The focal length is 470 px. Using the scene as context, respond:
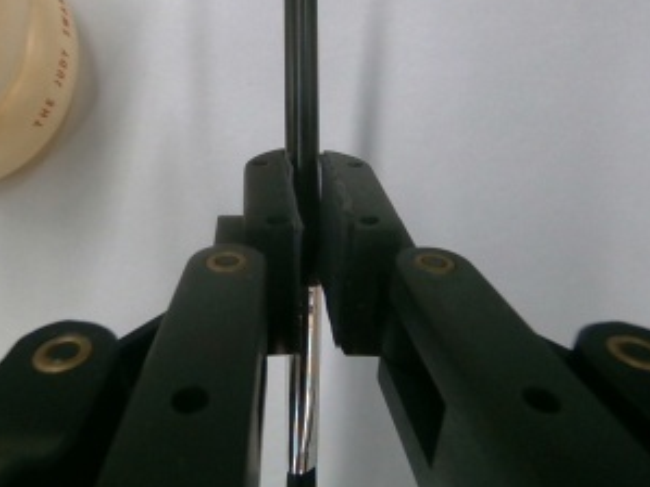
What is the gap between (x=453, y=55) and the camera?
18.7cm

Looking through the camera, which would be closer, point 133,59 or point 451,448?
point 451,448

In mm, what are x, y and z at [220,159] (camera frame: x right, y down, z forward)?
(-42, -33, 184)

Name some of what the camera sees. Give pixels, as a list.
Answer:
- thin black rod (301, 75)

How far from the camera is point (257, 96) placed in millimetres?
186

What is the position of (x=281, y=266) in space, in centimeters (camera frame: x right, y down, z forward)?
(-0.8, 0.4, 8.7)

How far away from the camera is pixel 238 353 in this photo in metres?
0.061

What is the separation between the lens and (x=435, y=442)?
7.1 centimetres

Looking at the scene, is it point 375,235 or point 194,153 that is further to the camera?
point 194,153

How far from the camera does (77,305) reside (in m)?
0.179

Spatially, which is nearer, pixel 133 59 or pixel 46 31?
pixel 46 31

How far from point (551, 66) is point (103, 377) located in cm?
19.1

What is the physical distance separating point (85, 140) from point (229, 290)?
150mm

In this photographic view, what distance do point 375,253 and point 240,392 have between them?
0.039 m

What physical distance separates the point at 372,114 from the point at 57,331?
147 millimetres

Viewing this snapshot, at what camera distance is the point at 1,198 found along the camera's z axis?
7.23 inches

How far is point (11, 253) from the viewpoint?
0.595 ft

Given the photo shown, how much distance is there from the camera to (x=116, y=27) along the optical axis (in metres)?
0.190
